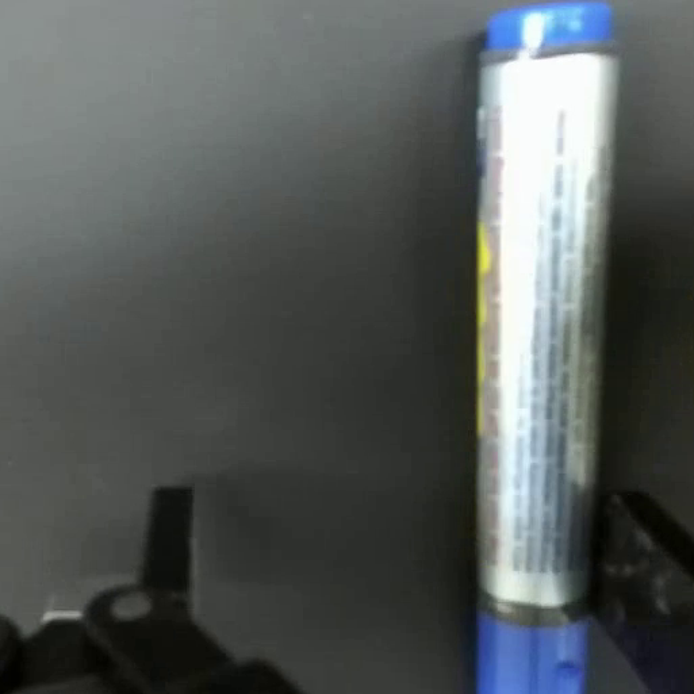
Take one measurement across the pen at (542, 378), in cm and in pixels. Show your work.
Real size ~ 1.8 cm
Opposite edges: (478, 378), (601, 378)
Size in pixels = 601 - 478 = 123 px
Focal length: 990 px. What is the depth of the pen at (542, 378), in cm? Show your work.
Depth = focal length * real size / size in pixels = 990 * 1.8 / 123 = 14.5 cm
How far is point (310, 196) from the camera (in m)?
0.160
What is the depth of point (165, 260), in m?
0.165
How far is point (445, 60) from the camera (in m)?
0.153
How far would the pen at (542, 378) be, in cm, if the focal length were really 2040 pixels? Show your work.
Depth = focal length * real size / size in pixels = 2040 * 1.8 / 123 = 29.9 cm
